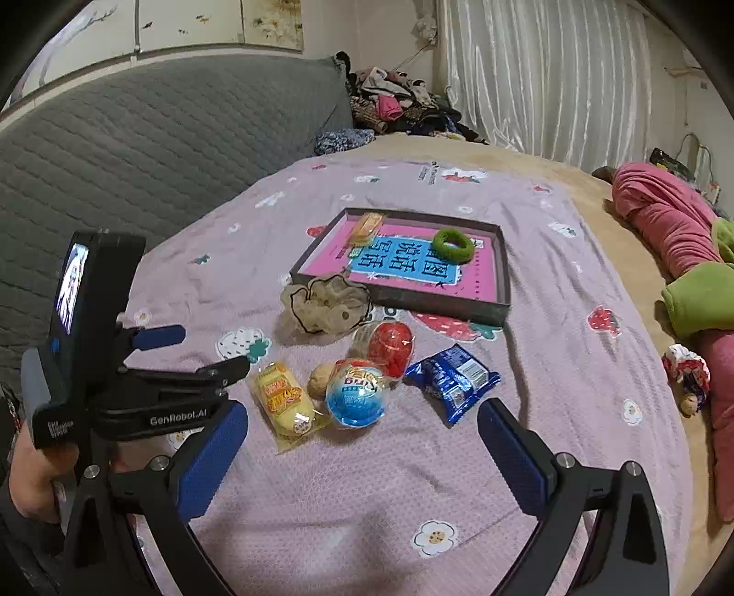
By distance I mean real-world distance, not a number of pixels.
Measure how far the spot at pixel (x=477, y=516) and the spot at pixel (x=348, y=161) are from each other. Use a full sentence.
The spot at pixel (x=477, y=516) and the spot at pixel (x=348, y=161) are 1.040 meters apart.
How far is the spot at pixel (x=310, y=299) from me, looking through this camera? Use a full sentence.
The scene depth at the spot at pixel (x=310, y=299) is 0.326 meters.
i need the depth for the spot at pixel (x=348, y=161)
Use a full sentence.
The distance from the camera to the spot at pixel (x=348, y=161) is 0.898 meters.
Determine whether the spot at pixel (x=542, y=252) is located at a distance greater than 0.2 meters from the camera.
Yes.
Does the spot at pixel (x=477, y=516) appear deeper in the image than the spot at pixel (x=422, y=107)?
No.
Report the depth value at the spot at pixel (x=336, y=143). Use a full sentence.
The depth of the spot at pixel (x=336, y=143) is 1.142 meters.
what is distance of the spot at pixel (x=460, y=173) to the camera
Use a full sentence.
Measured from the camera, the spot at pixel (x=460, y=173) is 0.761 meters away.
